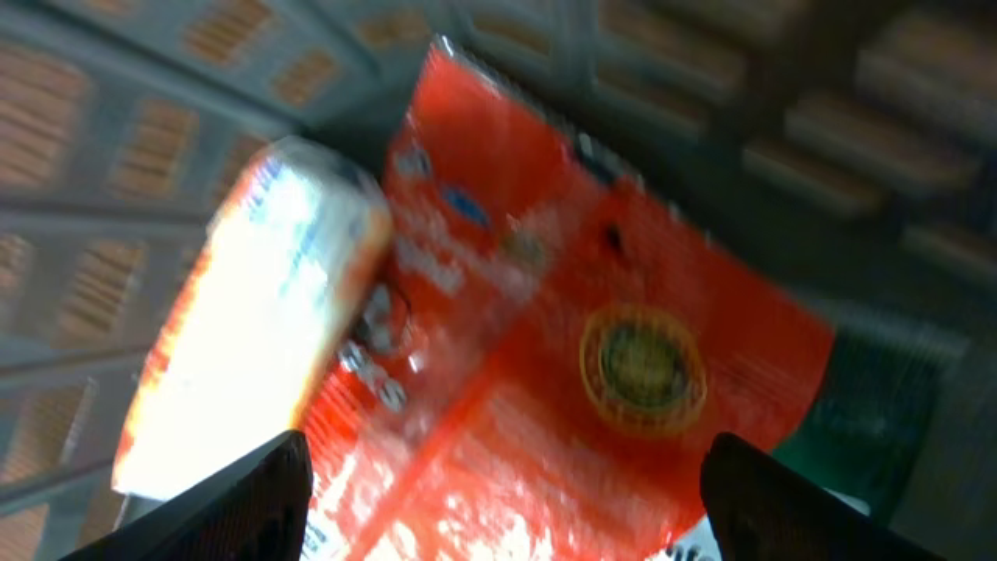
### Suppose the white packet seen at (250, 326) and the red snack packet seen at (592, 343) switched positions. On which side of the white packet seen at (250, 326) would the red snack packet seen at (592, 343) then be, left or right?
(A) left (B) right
A

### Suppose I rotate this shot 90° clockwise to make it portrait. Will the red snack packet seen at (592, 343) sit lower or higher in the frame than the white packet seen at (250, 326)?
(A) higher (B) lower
B

